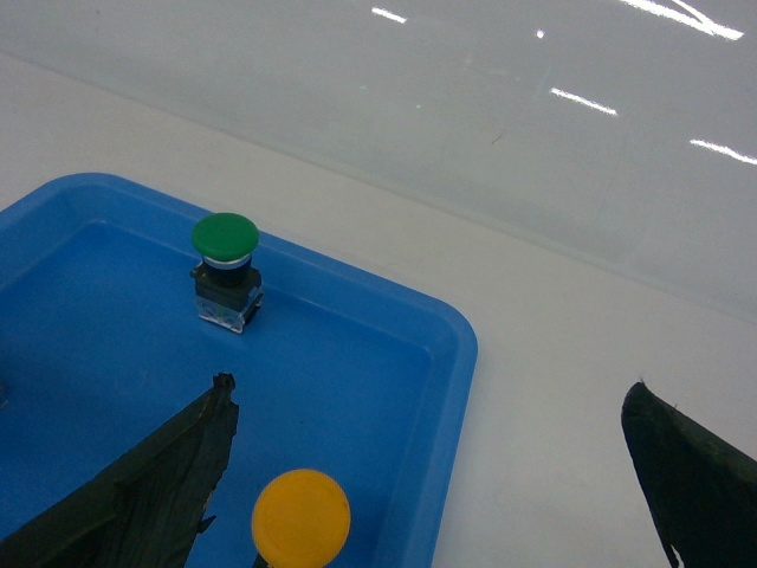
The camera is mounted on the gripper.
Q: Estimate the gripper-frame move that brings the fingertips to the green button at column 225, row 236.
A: left: 104 mm, down: 37 mm and forward: 174 mm
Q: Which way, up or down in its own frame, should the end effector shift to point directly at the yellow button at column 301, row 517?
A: down
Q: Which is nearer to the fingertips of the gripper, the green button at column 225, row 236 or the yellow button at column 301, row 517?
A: the yellow button
